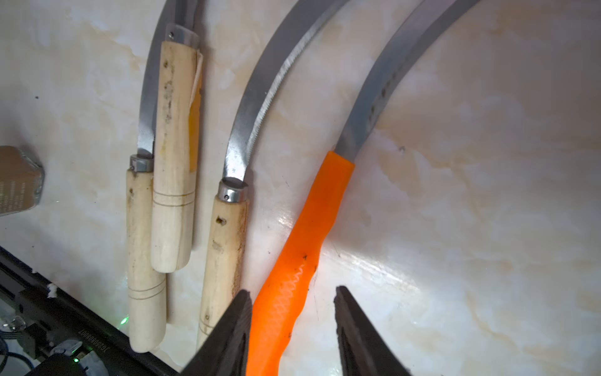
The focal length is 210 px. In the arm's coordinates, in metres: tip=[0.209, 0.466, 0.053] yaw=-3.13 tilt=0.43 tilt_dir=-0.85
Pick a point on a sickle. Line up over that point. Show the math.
Sickle: pixel (305, 248)
Spot straight below the gripper: (307, 274)
Offset right in the image ≈ -0.002 m
Offset up in the image ≈ 0.013 m
Image right, in the arm's axes = (cos(yaw), sin(yaw)) = (cos(-3.13), sin(-3.13)) = (-1.000, -0.012)
Image up, in the arm's axes = (-sin(yaw), cos(yaw)) = (0.012, -1.000)
Move = offset right * image right + offset up * image up = -0.002 * (-1.000, -0.012) + 0.013 * (0.012, -1.000) = (0.002, -0.013) m
Target = tip + move = (0.209, 0.466) + (0.002, -0.013) = (0.211, 0.453) m
Distance to move = sqrt(0.002^2 + (-0.013)^2) = 0.013 m
Already lined up (within 0.02 m)? 0.013 < 0.02, so yes
